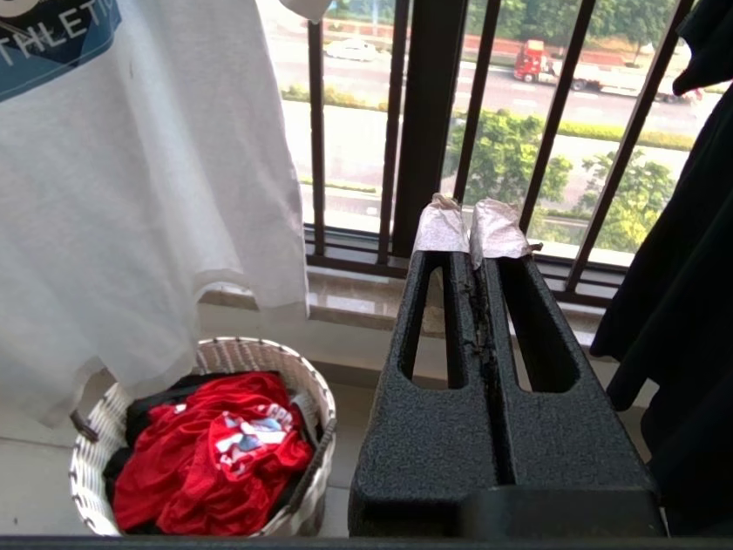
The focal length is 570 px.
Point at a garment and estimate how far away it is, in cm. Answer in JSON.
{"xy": [217, 461], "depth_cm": 76.4}
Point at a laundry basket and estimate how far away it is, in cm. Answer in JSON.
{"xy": [228, 355], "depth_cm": 93.5}
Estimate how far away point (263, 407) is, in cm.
89.9
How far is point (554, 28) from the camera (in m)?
0.782
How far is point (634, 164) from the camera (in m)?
0.933
